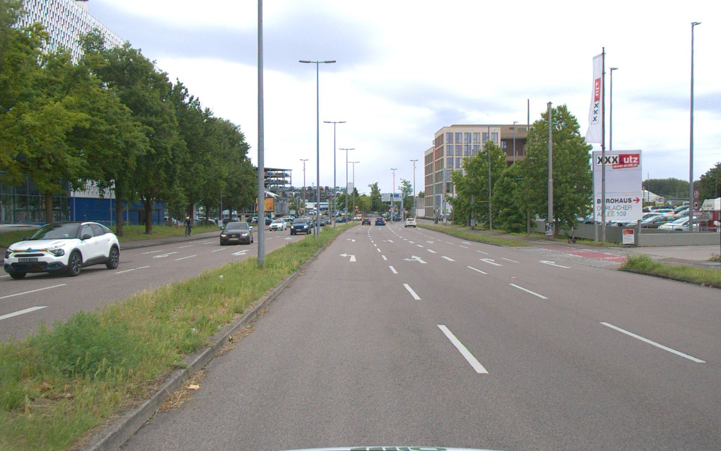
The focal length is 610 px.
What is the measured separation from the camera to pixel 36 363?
213 inches

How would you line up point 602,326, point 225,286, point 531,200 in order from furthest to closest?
point 531,200, point 225,286, point 602,326

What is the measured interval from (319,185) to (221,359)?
37.0 meters

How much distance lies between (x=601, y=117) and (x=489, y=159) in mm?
32604

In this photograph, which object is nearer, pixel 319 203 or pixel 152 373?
pixel 152 373

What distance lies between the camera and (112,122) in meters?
39.3

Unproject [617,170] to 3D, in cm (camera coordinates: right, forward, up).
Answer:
(1585, 3835, 306)

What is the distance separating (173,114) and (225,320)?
4406cm

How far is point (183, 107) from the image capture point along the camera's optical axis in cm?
5637

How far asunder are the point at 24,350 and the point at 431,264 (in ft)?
57.3

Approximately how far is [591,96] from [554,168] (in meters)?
9.35

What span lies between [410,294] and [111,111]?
36518 mm

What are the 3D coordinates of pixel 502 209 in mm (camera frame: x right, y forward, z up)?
(13574, 60603, 1163)

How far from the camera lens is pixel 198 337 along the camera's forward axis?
6829mm

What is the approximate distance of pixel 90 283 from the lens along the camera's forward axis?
1468cm

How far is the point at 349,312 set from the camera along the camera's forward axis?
10.4 metres

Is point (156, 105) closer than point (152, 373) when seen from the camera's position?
No

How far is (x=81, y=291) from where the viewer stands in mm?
12989

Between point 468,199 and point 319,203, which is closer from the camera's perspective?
point 319,203

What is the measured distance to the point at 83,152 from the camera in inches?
1617

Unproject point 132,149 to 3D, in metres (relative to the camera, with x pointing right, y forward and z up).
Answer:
(-15.40, 39.99, 4.58)

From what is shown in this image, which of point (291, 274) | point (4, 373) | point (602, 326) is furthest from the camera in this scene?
point (291, 274)

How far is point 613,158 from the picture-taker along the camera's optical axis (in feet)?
126
